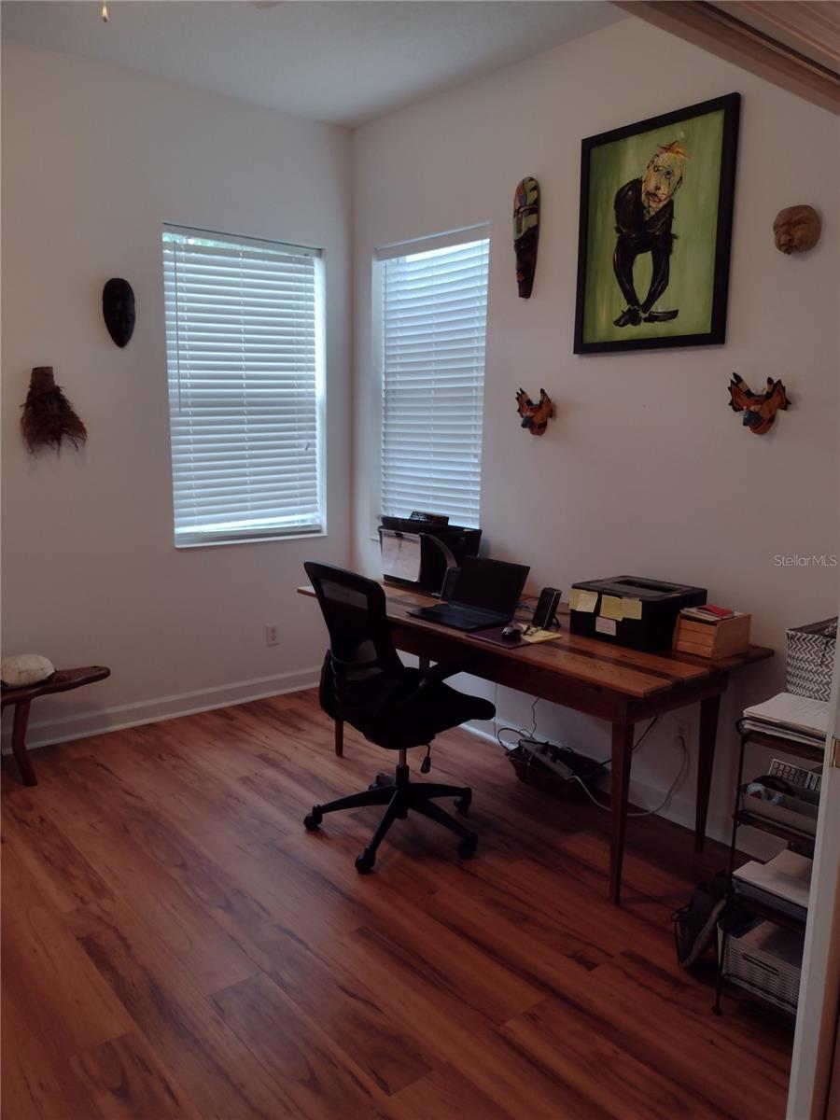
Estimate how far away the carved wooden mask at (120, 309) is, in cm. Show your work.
Opposite edges: (117, 277), (120, 349)
Real span ~ 33.0 cm
Apparent span = sqrt((120 - 117)**2 + (349 - 277)**2) = 72 px
Focal length ~ 870 px
Depth = focal length * real span / apparent span = 870 * 33.0 / 72 = 398.8 cm
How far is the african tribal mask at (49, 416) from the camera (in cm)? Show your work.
Opposite edges: (40, 366), (40, 453)
Real span ~ 39.0 cm
Apparent span = 453 - 366 = 87 px
Depth = focal length * real span / apparent span = 870 * 39.0 / 87 = 390.0 cm
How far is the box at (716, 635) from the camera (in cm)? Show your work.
Opposite edges: (674, 632), (750, 639)
Real span ~ 26.3 cm
Apparent span = sqrt((750 - 674)**2 + (639 - 632)**2) = 76 px
Depth = focal length * real span / apparent span = 870 * 26.3 / 76 = 301.1 cm
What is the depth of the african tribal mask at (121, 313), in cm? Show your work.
Opposite edges: (119, 277), (119, 349)
Real span ~ 33.0 cm
Apparent span = 349 - 277 = 72 px
Depth = focal length * real span / apparent span = 870 * 33.0 / 72 = 398.8 cm
